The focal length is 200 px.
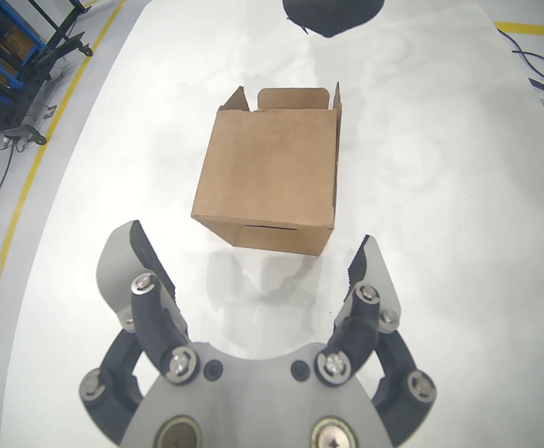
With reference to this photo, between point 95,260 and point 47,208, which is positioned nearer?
point 95,260

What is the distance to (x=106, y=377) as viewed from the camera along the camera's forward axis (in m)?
0.062

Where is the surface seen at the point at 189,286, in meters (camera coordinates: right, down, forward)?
(-0.065, 0.054, 0.186)

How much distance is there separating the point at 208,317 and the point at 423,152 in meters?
0.252

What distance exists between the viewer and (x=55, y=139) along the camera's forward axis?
4.508 ft

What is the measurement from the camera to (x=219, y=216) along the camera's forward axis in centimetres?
11.3

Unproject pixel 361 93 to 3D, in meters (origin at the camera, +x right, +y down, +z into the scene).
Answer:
(0.115, -0.152, 0.222)

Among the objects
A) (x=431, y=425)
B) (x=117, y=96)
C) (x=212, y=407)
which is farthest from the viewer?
(x=117, y=96)

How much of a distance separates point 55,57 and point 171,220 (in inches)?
101.78

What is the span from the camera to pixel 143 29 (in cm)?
35.3

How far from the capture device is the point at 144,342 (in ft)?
0.215

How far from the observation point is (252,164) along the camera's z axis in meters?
0.120

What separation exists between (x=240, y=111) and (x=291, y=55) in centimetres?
20.2

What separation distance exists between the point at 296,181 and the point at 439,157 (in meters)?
0.172

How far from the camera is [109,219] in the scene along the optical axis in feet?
0.748

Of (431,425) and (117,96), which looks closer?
(431,425)

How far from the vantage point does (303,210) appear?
10.6 cm

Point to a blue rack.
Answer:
[33,37]
